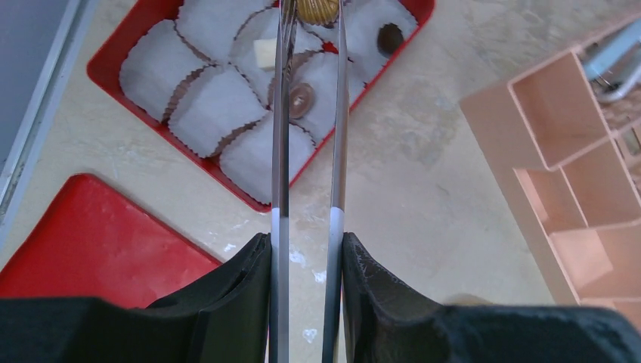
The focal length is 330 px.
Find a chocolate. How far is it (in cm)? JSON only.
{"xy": [390, 39], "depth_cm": 32.1}
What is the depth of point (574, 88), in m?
0.28
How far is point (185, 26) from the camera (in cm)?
31.2
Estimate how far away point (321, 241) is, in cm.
35.6
